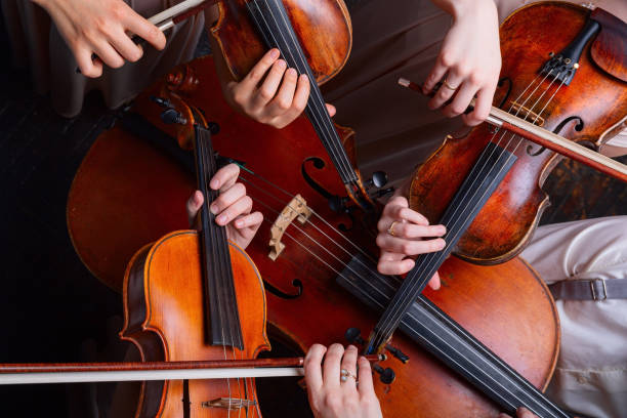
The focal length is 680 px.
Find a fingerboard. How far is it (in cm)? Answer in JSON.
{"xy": [215, 256], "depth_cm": 83.8}
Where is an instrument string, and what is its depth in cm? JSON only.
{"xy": [439, 256], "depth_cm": 90.3}
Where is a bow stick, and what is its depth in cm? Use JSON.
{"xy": [546, 139], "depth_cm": 88.6}
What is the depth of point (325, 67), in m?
0.90
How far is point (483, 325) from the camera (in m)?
0.97
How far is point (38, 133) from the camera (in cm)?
128.9
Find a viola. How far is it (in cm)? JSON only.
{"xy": [197, 306], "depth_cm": 81.3}
